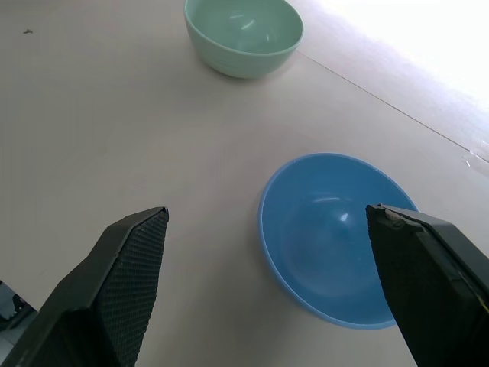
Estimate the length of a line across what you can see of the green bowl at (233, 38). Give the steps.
Real size ≈ 12.1 cm
Edges: (190, 38), (300, 38)
Apparent size = 300 - 190 = 110 px
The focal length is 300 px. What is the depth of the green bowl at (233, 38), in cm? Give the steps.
Depth = focal length * real size / apparent size = 300 * 12.1 / 110 = 33.0 cm
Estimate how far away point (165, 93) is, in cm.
31.5
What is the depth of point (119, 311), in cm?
6.6
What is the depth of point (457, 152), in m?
0.366
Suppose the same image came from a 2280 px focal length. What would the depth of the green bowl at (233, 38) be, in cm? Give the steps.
Depth = focal length * real size / apparent size = 2280 * 12.1 / 110 = 250.8 cm
